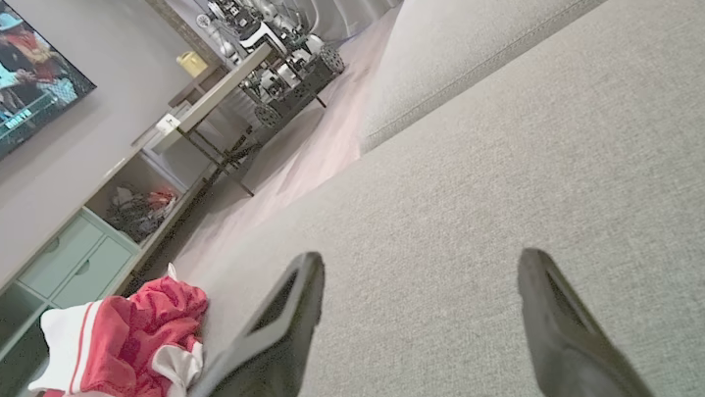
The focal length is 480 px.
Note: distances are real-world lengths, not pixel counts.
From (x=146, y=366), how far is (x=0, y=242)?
241.4 centimetres

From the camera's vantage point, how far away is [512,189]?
29.1cm

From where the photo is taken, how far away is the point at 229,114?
3826mm

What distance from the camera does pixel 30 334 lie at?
2.133 meters

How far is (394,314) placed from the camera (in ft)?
0.957

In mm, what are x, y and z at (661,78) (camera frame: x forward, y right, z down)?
(266, 180, -70)

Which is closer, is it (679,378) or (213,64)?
(679,378)

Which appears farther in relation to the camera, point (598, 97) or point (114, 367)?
point (114, 367)

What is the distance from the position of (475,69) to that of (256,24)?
8.828 feet

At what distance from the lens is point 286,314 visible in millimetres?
89

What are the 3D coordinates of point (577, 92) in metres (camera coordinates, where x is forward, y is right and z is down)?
(0.316, 0.152, -0.072)

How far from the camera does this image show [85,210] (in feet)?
7.843

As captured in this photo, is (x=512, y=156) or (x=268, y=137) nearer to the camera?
(x=512, y=156)

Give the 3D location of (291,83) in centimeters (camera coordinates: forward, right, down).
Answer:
(323.5, -38.0, -73.3)

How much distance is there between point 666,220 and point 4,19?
342.2 centimetres

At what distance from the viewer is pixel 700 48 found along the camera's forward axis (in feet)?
0.853

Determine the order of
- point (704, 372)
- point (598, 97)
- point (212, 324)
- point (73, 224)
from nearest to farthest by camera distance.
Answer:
point (704, 372), point (598, 97), point (212, 324), point (73, 224)

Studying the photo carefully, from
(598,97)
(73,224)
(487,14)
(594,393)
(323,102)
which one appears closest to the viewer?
(594,393)

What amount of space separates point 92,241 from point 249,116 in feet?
5.777

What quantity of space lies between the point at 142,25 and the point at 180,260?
2.006 m

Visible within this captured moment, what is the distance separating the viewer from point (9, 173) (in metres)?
2.542

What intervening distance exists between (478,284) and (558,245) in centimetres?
4.8

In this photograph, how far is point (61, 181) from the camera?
2.713 metres
